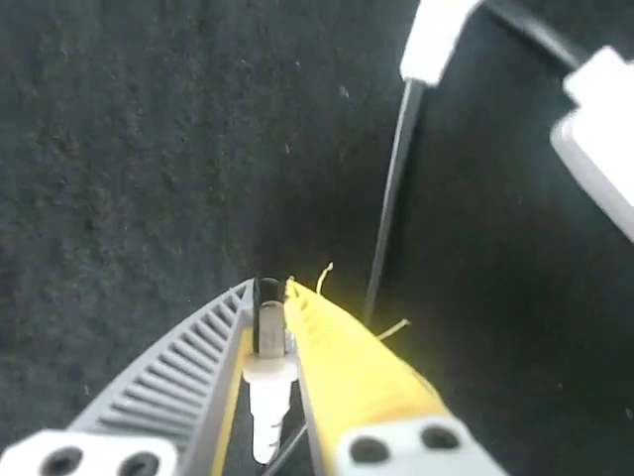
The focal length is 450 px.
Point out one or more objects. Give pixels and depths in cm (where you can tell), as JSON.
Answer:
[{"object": "socket", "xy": [599, 139], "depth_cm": 9.8}, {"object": "white strain-relief sleeve", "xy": [268, 381]}]

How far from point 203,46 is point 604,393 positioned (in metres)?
0.143

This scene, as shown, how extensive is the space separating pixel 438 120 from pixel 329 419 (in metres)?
0.073

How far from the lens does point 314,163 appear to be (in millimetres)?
115

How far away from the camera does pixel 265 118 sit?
4.47 inches

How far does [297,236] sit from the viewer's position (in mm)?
120

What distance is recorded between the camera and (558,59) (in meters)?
0.108

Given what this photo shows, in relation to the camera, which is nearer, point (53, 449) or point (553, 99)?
point (53, 449)

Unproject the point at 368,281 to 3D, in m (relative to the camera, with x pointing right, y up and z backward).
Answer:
(0.017, -0.014, -0.124)

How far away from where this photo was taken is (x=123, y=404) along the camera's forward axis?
3.30 inches

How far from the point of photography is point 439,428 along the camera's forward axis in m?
0.077

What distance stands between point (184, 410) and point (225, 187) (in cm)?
5.6

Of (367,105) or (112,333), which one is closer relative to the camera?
(367,105)

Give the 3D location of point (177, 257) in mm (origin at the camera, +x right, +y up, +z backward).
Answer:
(-35, -7, -125)

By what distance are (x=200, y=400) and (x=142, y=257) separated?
0.176 ft

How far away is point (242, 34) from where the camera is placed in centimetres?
11.0

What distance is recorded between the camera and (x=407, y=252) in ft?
0.392

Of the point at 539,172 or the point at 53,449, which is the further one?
the point at 539,172
